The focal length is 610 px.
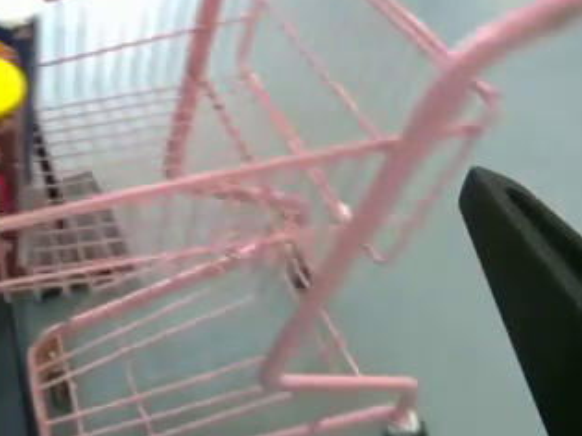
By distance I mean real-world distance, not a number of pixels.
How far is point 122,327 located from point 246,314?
0.257 m

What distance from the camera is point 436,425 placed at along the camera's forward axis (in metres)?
1.232

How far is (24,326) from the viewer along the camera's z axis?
1.096 meters

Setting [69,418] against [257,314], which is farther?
[257,314]

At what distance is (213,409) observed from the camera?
1.120 metres

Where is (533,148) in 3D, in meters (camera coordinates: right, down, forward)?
(0.641, -0.189, 1.784)

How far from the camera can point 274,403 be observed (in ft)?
3.780

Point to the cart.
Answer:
[368,135]

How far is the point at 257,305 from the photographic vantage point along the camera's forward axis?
127.9cm

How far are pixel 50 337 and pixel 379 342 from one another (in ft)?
2.204

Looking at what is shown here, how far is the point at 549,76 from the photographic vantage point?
198.8 centimetres

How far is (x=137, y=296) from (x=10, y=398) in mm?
320

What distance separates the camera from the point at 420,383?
1.279 m

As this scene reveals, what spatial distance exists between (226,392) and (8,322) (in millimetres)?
424

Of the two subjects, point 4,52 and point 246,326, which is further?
point 246,326

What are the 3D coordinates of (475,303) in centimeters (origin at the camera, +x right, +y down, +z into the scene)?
(39.0, 18.7, 141.4)

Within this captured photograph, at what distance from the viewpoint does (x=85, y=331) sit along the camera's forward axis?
1.136 meters

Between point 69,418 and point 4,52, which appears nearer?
point 4,52
